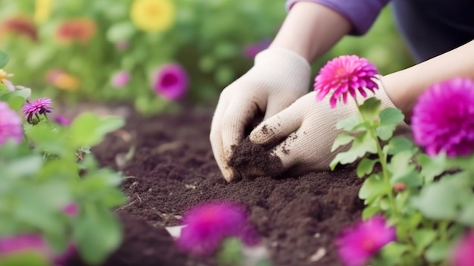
1. Give me the depth of the clump of soil at (x=254, y=160). A rough figure will do.
~1.20 metres
2. Give me the depth of the white gardening glove at (x=309, y=133). A rough figure will do.
~1.19 metres
3. Give me the depth of the pink chrysanthemum at (x=214, y=227). A rough figure will do.
~0.89 metres
4. Give me the depth of the green leaf at (x=444, y=197). A rough figure will do.
~0.85 metres
5. Give me the depth of the surface at (x=473, y=136). A rough figure will do.
~0.88 metres
6. Give me the depth of the surface at (x=79, y=130). A rough figure will do.
~0.90 metres
7. Depth estimate for the surface at (x=1, y=134), please. A rough figure will do.
~0.91 metres
